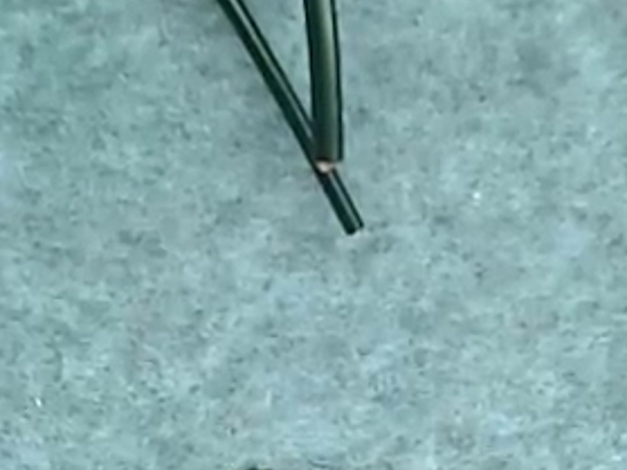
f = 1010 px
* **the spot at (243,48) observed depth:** 6.4 inches.
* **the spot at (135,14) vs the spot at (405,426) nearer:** The spot at (135,14).
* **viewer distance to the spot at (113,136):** 6.7 inches.
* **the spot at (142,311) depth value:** 7.1 inches.
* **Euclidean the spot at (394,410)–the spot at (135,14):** 3.3 inches.
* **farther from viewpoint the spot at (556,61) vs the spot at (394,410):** The spot at (394,410).
